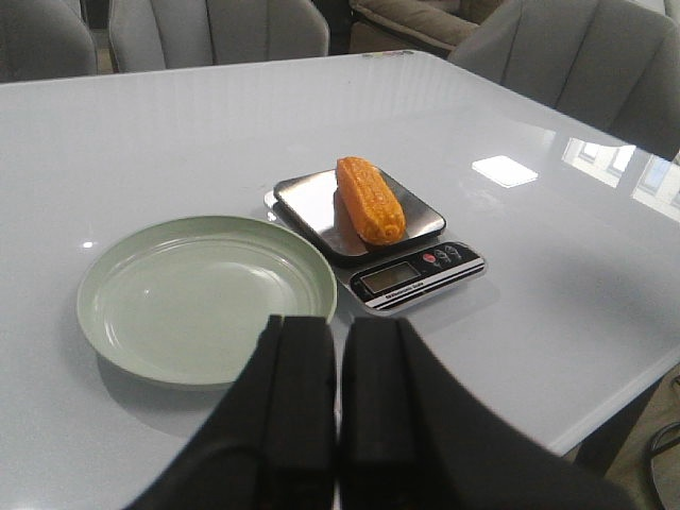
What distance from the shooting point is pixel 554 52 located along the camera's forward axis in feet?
3.60

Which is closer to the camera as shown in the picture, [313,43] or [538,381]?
[538,381]

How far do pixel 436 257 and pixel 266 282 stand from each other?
0.528 feet

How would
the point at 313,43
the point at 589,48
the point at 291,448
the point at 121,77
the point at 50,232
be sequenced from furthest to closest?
1. the point at 313,43
2. the point at 589,48
3. the point at 121,77
4. the point at 50,232
5. the point at 291,448

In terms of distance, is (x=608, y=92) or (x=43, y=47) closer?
(x=43, y=47)

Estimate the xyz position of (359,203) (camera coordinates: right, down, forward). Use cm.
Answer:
(1.7, -2.5, 46.7)

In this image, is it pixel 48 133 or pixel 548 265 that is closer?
pixel 548 265

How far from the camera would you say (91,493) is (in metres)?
0.31

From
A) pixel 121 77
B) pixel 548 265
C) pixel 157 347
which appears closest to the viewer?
pixel 157 347

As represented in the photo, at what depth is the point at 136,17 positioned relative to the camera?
105.2 cm

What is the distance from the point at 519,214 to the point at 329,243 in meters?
0.28

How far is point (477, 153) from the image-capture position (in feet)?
2.49

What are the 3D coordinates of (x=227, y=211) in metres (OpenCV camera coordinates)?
(-0.122, -0.021, 0.561)

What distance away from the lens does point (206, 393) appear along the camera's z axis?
14.52 inches

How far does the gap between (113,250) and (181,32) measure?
2.825 ft

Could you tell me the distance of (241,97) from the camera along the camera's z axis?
83.2 centimetres

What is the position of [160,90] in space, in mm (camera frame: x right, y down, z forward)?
(-280, -219, 816)

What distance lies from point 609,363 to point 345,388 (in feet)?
1.39

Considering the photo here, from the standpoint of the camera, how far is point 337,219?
500 millimetres

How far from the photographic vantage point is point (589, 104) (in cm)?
109.4

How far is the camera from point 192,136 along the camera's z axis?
27.57 inches

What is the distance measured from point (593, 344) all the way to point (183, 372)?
0.34 m

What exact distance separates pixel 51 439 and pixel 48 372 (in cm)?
5.5
